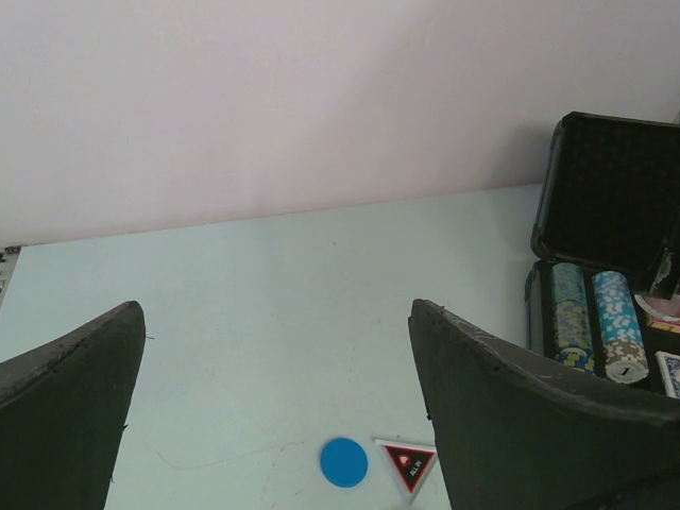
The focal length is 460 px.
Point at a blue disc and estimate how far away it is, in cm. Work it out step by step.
Location: (342, 457)
Opposite edges: (320, 462), (368, 462)
Span in the image = 368 − 320 = 48 px
Actual span ≈ 5.1 cm
Depth = focal length × actual span ÷ span in the image = 460 × 5.1 ÷ 48 = 48.9 cm
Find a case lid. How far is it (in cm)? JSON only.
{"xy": [633, 169], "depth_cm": 60.2}
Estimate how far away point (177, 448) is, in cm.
49.9
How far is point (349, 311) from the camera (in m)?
0.63
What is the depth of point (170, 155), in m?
0.68
